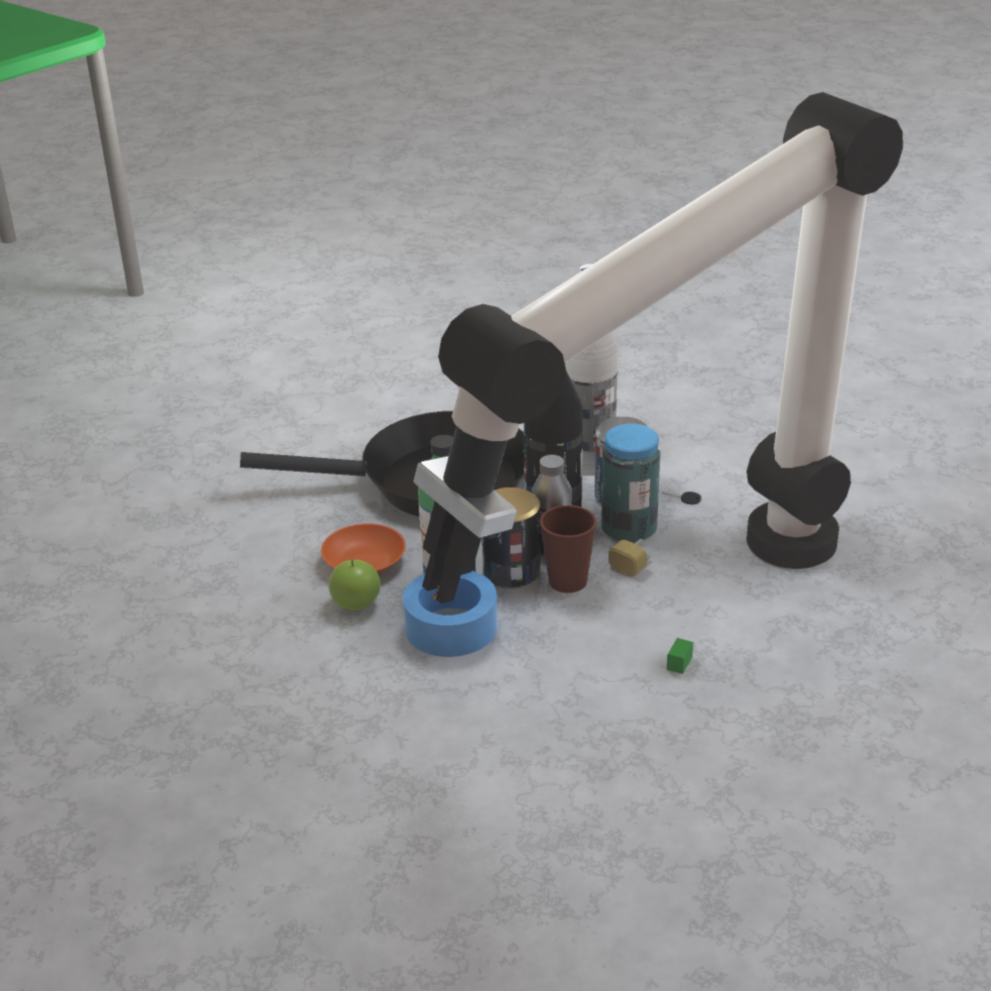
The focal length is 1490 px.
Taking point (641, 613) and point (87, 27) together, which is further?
point (87, 27)

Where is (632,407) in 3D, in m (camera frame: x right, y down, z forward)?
(0.208, -0.133, 2.257)

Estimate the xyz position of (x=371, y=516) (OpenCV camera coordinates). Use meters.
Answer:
(-0.169, 0.029, 2.030)

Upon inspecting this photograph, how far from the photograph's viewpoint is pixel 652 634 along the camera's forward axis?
1.80 m

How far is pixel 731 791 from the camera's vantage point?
1.58m

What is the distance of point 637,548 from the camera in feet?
6.22

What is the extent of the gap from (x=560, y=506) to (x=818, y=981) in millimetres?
693

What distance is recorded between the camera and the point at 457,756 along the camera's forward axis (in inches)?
64.44

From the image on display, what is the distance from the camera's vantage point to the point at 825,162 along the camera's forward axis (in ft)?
5.28

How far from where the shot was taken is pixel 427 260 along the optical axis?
2.72 m

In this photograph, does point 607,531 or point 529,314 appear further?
point 607,531

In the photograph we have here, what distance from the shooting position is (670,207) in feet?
9.49

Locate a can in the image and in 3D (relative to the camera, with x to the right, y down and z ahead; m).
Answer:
(515,545), at (0.025, 0.062, 1.847)

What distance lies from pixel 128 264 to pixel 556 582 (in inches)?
44.44

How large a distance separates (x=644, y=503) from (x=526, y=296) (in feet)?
2.48

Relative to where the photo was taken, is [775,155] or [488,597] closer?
[775,155]

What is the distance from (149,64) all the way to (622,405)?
203.1 cm

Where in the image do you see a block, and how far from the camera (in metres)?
(680, 655), 1.733 metres

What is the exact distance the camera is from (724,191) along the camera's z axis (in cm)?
157.3
